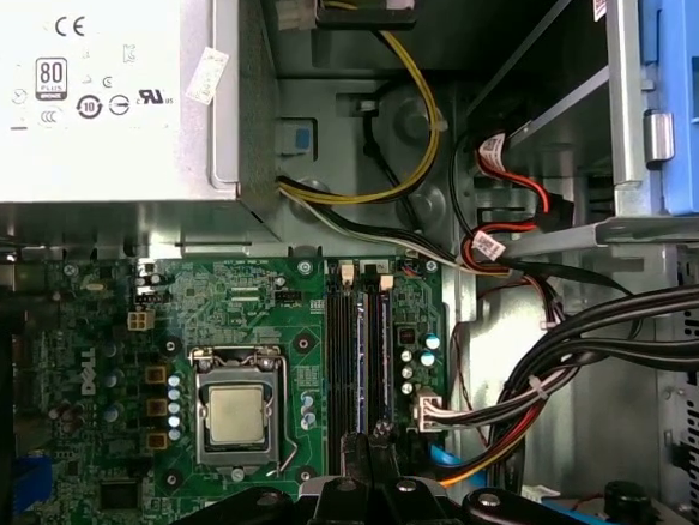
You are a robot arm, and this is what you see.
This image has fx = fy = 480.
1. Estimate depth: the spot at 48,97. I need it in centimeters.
about 12.7cm
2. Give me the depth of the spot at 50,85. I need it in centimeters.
about 12.7cm
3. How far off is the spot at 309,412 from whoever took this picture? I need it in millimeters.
about 266mm
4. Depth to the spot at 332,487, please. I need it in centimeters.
about 10.8cm
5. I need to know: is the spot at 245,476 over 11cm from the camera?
yes
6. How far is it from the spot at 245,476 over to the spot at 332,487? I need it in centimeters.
about 17.8cm
